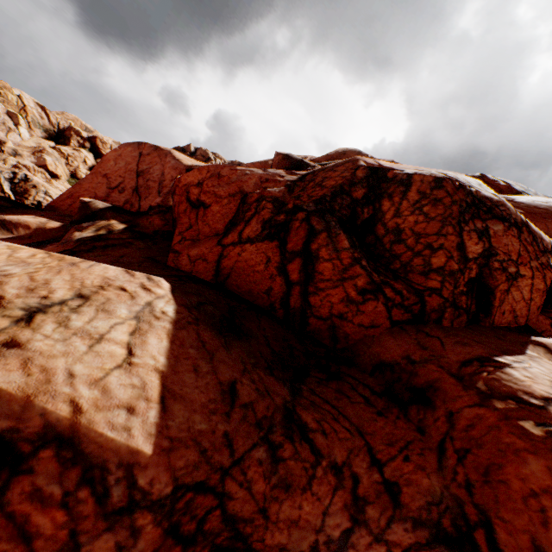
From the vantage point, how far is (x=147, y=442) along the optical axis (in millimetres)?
4496

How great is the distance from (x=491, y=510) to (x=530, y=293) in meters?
8.70

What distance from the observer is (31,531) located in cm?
371

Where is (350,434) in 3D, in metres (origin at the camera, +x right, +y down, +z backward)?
(1.79, 3.81, -6.64)

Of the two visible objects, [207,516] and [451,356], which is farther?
[451,356]

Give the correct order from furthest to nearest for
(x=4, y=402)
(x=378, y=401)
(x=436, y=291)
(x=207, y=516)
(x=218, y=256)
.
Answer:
(x=218, y=256) > (x=436, y=291) > (x=378, y=401) > (x=207, y=516) > (x=4, y=402)

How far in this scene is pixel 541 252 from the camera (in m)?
11.3

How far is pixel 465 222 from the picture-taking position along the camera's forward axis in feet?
33.5

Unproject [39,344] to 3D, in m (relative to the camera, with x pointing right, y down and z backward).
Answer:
(-3.93, 1.14, -4.58)

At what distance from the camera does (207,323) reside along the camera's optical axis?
6.98 meters

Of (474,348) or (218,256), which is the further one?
(218,256)

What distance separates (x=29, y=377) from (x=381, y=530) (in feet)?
24.1

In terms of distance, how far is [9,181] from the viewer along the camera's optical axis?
28.6 metres

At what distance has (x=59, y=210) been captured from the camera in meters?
28.3

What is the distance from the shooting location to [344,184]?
11.4 metres

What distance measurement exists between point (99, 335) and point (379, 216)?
33.6 ft

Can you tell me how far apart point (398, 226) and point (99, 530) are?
11476mm

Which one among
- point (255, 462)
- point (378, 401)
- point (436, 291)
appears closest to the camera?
point (255, 462)

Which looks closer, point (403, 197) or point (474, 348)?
point (474, 348)

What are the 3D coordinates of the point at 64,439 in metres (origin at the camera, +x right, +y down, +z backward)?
(-3.13, 2.42, -4.08)

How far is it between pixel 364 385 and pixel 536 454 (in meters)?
3.72

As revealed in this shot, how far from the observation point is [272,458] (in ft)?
18.9

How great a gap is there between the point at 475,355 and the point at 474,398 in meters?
1.66
